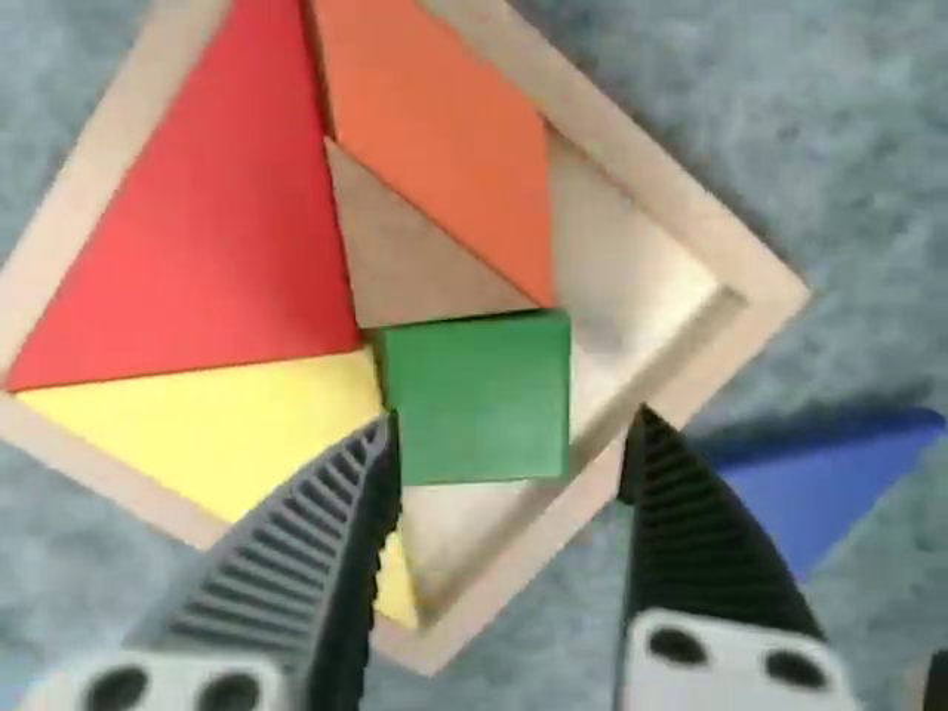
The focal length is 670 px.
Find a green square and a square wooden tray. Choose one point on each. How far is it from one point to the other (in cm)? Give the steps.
Green square: pixel (476, 385), depth ≈ 12.1 cm
Square wooden tray: pixel (673, 295), depth ≈ 12.3 cm
Offset in the image plane ≈ 3.9 cm
Depth offset = 12.3 − 12.1 = 0.2 cm
Distance = √(offset in the image plane² + depth offset²) = √(3.9² + 0.2²) = 3.9 cm
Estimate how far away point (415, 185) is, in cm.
11.0
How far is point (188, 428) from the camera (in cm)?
13.3
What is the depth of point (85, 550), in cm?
15.2
